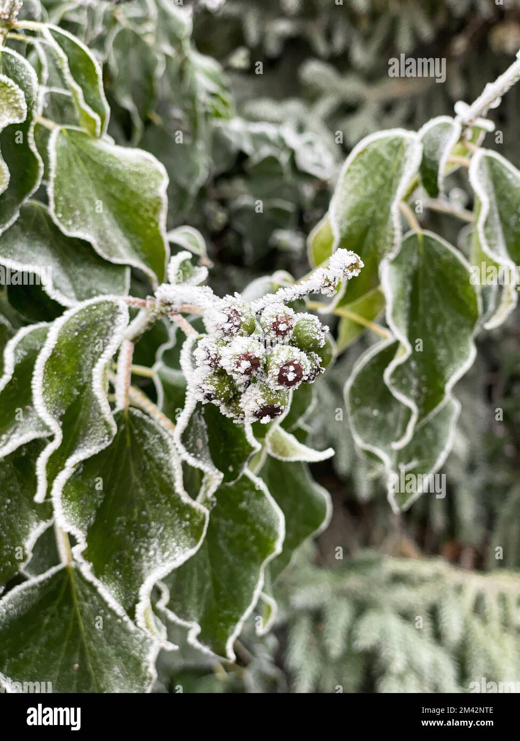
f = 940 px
The depth of the green leaf at (133, 511) is 20.7 centimeters.
The true width of the frost-covered twig at (316, 281) is 0.5 centimeters.
Looking through the camera, the frost-covered twig at (316, 281) is about 17.9 centimeters away.
Side to side, the width of the green leaf at (133, 511) is about 3.2 centimeters.
